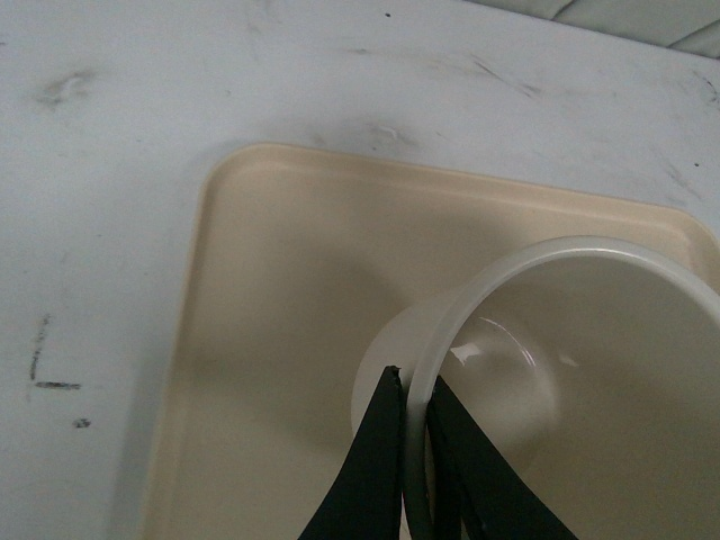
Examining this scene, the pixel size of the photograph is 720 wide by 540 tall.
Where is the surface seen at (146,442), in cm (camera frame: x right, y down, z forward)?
(-8.5, 6.6, 17.7)

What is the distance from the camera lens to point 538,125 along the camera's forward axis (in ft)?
0.956

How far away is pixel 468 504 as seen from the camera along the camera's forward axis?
0.207 ft

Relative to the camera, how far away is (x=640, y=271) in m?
0.100

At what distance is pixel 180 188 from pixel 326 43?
0.136 meters

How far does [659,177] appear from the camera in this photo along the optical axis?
11.75 inches

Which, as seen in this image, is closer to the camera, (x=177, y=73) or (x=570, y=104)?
(x=177, y=73)

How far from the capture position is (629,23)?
0.329 metres

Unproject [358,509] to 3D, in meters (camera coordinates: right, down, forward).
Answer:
(0.000, 0.032, 0.062)

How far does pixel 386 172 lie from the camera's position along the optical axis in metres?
0.245

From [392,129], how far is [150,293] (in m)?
0.159

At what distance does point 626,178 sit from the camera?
29.1 cm

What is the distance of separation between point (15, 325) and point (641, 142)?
37.7cm

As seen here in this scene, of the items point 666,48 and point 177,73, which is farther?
point 666,48

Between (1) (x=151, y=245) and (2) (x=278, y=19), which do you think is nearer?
(1) (x=151, y=245)

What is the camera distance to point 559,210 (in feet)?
0.870

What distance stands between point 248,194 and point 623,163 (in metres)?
0.244
